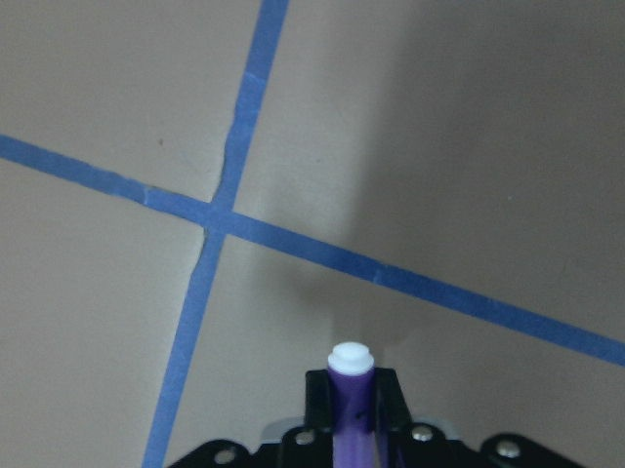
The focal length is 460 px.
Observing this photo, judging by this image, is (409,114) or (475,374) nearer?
(409,114)

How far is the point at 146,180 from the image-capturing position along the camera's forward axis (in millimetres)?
201

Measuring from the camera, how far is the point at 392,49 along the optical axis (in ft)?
0.59

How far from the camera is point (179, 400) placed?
227 millimetres

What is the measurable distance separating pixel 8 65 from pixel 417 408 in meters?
0.24

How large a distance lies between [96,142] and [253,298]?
0.10 m

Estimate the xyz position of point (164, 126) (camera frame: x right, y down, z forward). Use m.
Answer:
(-0.067, -0.046, 0.195)

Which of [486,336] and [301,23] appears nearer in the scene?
[301,23]

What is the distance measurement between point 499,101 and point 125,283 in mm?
183

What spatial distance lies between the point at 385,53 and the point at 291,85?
39 millimetres

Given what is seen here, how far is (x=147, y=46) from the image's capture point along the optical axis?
18.6cm

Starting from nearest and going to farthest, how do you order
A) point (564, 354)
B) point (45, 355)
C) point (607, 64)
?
point (607, 64) → point (564, 354) → point (45, 355)

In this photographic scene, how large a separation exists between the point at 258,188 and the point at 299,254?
0.113 ft

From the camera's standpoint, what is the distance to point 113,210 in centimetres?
20.6

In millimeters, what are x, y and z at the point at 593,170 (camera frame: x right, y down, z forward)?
(110, -26, 185)

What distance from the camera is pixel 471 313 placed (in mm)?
203

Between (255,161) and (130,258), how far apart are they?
75 millimetres

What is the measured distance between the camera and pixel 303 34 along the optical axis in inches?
7.11

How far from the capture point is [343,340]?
0.21 metres

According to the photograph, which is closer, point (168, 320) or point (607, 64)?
point (607, 64)

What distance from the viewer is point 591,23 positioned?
0.563ft

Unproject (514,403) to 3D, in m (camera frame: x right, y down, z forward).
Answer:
(0.090, 0.079, 0.212)

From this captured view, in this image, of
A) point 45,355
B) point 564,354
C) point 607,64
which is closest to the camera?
point 607,64
